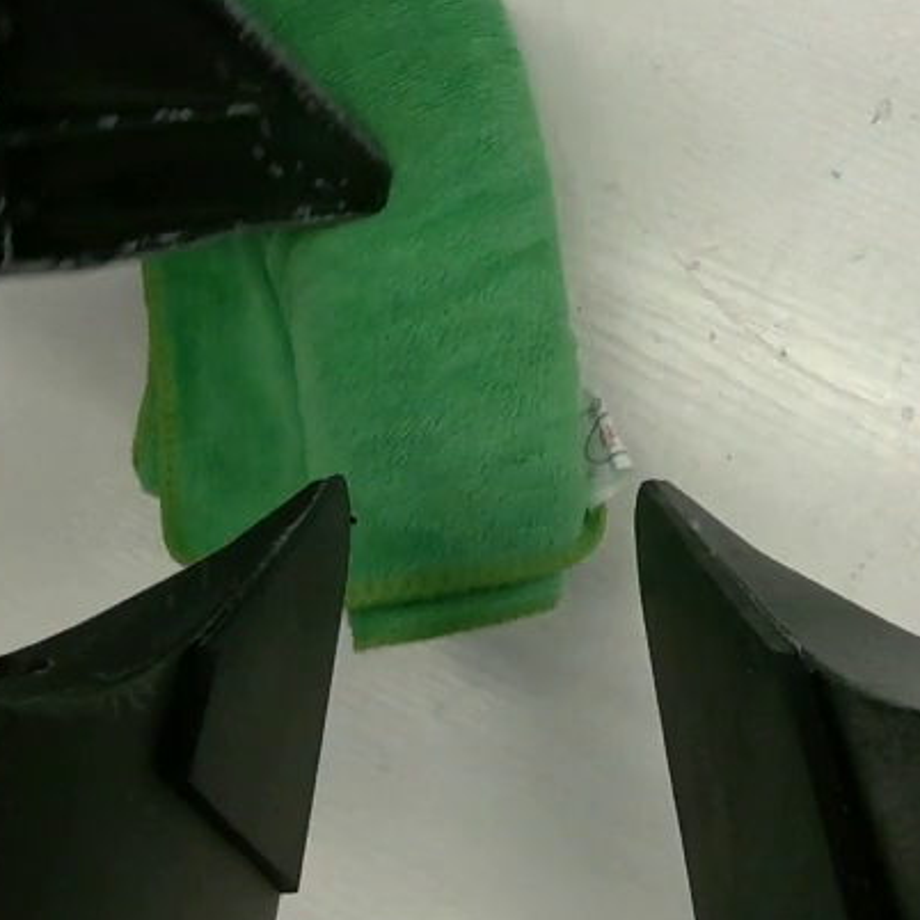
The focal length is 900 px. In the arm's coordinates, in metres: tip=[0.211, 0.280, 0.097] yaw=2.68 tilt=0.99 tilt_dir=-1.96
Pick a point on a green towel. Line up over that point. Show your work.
Green towel: at (392, 351)
Where the gripper would land: (509, 500)
Error right in the picture ≈ -0.024 m
Error up in the picture ≈ 0.030 m
Picture right, in the arm's axes = (cos(yaw), sin(yaw)) = (cos(2.68), sin(2.68)) = (-0.895, 0.445)
Picture up, in the arm's axes = (-sin(yaw), cos(yaw)) = (-0.445, -0.895)
Move = error right × picture right + error up × picture up = -0.024 × (-0.895, 0.445) + 0.030 × (-0.445, -0.895) = (0.008, -0.038) m
New position = tip + move = (0.211, 0.280) + (0.008, -0.038) = (0.219, 0.242) m
Length of the move = √(0.008² + (-0.038)²) = 0.039 m
Lined up before moving (within 0.02 m)? 0.039 ≥ 0.02, so no
